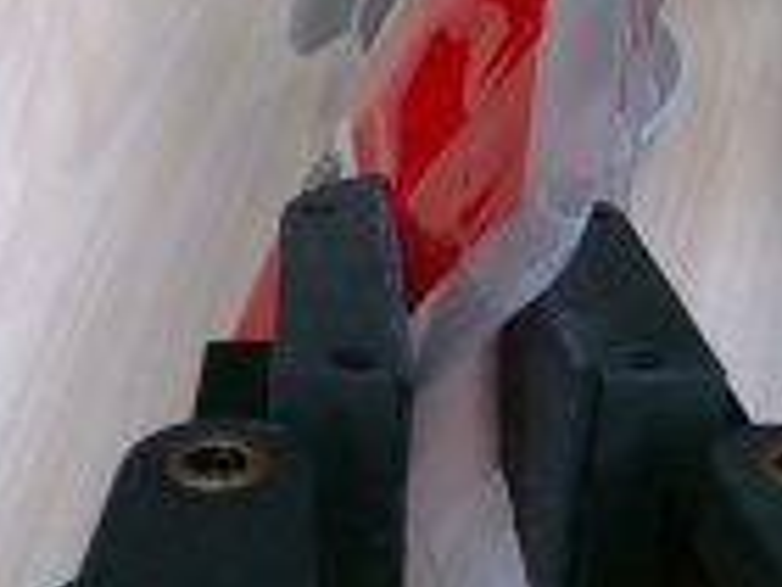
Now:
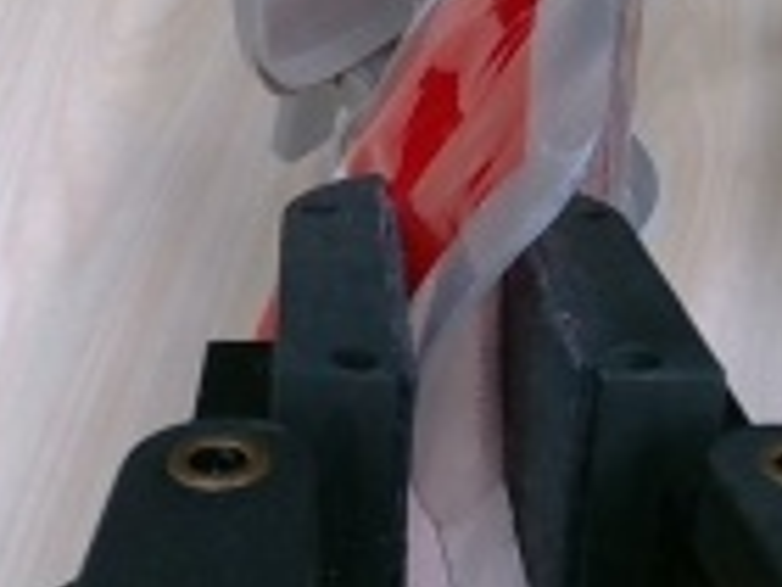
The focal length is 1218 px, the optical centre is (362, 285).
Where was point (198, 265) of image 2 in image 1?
[211, 159]
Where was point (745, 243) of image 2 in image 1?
[761, 152]
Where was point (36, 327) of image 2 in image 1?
[46, 215]
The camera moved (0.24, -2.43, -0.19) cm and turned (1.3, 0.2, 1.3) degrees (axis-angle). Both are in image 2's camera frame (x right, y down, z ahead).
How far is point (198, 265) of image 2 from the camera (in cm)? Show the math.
Match in image 1: (211, 159)
Lens distortion: small
With the camera's turn undone = (211, 159) rotated by (-1.3, -0.2, -1.3) degrees = (204, 190)
Disparity in y = 190 - 265 = -75 px
Pixels from centre = 190 - 285 = -95 px
Depth = (focal length × move down - pixels from centre × move ahead) / disparity = (1218 × (-2.43) - (-95) × (-0.19)) / (-75) = (-2959.74 - 18.05) / (-75) = -2977.79 / (-75) = 39.7 cm
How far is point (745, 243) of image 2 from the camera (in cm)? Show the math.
Match in image 1: (761, 152)
Lens distortion: small
With the camera's turn undone = (761, 152) rotated by (-1.3, -0.2, -1.3) degrees = (753, 171)
Disparity in y = 171 - 243 = -72 px
Pixels from centre = 171 - 285 = -114 px
Depth = (focal length × move down - pixels from centre × move ahead) / disparity = (1218 × (-2.43) - (-114) × (-0.19)) / (-72) = (-2959.74 - 21.66) / (-72) = -2981.4 / (-72) = 41.4 cm
